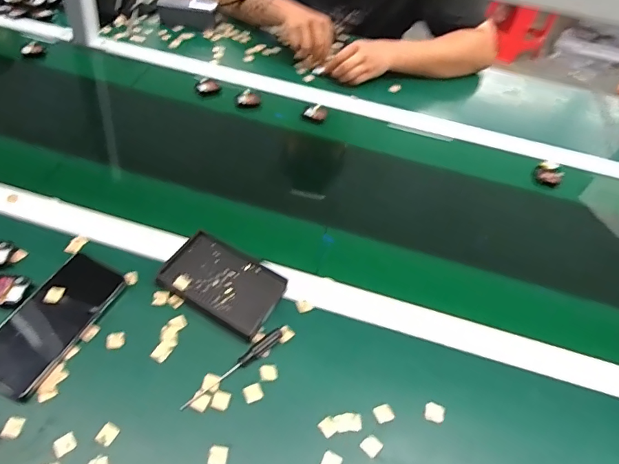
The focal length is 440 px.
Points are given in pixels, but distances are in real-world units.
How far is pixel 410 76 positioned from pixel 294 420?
0.791 metres

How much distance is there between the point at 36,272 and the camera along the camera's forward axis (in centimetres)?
50.2

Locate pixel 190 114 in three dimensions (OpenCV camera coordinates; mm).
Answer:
(-276, -271, 979)

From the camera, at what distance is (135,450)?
416 mm

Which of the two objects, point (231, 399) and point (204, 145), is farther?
point (204, 145)

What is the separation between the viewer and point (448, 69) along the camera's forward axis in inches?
39.41

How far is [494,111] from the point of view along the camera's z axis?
3.406ft

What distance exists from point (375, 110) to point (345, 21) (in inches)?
13.98

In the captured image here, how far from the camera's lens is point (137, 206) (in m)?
1.077

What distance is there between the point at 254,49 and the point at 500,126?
22.83 inches

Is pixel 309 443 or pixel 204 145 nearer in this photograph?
pixel 309 443

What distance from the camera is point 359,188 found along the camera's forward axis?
1.270m

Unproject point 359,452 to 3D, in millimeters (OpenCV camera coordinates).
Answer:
(46, 215, 460)

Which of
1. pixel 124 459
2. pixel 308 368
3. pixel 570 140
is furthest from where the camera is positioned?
pixel 570 140

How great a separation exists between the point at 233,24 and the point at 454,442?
915mm

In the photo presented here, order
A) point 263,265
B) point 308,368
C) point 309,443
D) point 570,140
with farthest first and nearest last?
1. point 570,140
2. point 263,265
3. point 308,368
4. point 309,443

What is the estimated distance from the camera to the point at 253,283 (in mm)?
538

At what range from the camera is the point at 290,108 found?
82.4 centimetres

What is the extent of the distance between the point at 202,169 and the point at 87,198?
0.907ft

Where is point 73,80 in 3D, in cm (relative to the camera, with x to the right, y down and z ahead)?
(-52.1, -33.4, 90.7)

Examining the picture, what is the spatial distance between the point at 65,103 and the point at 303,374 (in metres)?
0.836

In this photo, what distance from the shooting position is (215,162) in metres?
1.062

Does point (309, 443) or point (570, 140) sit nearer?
point (309, 443)
